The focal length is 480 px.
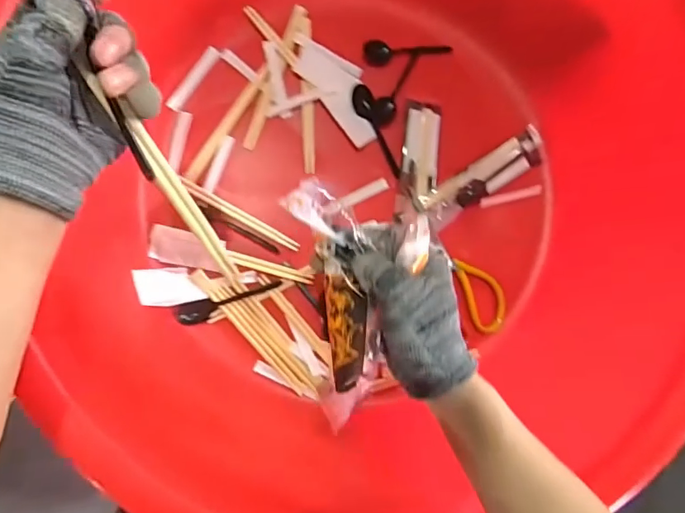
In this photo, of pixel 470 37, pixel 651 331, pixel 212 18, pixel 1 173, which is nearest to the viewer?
pixel 1 173

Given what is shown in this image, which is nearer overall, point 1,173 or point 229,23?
point 1,173

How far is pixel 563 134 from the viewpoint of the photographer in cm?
58.9

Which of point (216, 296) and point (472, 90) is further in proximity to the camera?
point (472, 90)

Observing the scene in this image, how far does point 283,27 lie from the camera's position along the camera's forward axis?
0.607 meters

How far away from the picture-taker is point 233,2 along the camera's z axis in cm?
57.3

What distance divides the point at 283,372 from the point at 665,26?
547 millimetres

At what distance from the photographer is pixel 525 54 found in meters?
0.607

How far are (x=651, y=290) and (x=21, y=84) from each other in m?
0.540

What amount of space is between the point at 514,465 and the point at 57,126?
1.125 feet

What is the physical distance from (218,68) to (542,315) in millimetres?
487

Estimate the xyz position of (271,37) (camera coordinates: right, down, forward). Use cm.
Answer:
(-8.6, -26.6, 58.4)

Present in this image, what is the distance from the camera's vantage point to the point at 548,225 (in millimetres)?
622

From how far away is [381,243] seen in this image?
34.8cm

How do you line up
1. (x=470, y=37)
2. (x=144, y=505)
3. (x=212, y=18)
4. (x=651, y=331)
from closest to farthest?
(x=144, y=505) < (x=651, y=331) < (x=212, y=18) < (x=470, y=37)

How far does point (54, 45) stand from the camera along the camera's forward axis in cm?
25.1

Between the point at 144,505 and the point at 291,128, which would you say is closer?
the point at 144,505

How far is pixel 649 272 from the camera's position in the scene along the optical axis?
19.04 inches

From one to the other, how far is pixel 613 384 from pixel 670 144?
247 mm

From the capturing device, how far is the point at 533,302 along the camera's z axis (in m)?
0.594

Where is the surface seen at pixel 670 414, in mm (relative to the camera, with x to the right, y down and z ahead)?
(291, 140, 425)

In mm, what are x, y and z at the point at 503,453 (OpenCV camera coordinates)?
(109, 133, 325)

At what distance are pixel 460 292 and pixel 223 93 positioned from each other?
1.259ft
